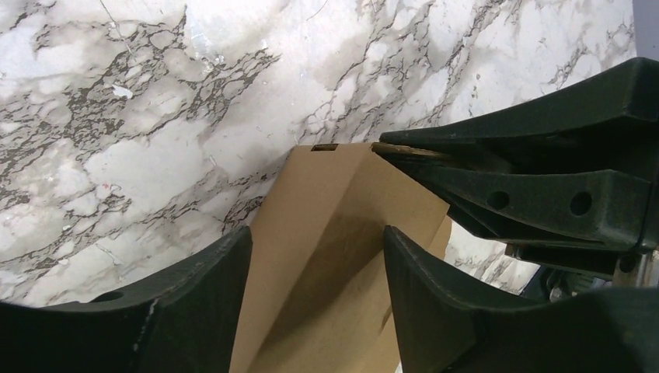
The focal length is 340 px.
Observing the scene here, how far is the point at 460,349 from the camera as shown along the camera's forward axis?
0.209 feet

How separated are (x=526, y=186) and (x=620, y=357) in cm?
10.5

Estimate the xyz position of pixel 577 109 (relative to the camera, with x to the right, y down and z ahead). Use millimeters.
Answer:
(88, -29, 120)

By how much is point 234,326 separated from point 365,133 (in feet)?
0.581

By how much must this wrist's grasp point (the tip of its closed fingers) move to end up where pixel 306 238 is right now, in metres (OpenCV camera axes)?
(-0.004, 0.003, 0.002)

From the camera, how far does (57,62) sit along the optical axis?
158 millimetres

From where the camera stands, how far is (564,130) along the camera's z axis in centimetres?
12.3

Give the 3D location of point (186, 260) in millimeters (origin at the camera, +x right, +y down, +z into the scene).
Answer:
(-45, 21, 102)

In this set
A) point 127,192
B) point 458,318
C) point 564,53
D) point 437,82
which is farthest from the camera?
point 564,53

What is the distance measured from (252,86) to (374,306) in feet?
0.481

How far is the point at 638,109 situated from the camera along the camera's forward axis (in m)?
0.103

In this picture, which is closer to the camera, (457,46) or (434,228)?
(434,228)

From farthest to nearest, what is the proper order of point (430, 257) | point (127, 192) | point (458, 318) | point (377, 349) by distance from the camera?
point (127, 192), point (377, 349), point (430, 257), point (458, 318)

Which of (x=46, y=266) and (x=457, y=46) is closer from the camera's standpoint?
(x=46, y=266)

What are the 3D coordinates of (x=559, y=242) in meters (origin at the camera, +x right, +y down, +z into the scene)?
(0.086, 0.020, 0.126)

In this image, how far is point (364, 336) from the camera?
0.498 feet

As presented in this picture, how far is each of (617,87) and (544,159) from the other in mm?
45

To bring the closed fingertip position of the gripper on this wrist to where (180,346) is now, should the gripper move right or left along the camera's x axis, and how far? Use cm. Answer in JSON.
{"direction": "left", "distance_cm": 2.9}

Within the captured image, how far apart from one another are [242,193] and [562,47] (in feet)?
1.369

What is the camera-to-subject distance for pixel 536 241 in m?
0.142

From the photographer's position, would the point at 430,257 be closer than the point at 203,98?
Yes

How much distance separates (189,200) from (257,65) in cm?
9.2

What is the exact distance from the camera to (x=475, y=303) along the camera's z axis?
0.065m

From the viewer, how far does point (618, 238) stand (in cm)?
9.7

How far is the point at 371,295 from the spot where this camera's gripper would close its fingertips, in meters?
0.038

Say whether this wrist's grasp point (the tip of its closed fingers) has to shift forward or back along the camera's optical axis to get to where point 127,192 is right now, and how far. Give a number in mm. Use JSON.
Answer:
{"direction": "forward", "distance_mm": 31}

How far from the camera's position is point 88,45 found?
16.3 centimetres
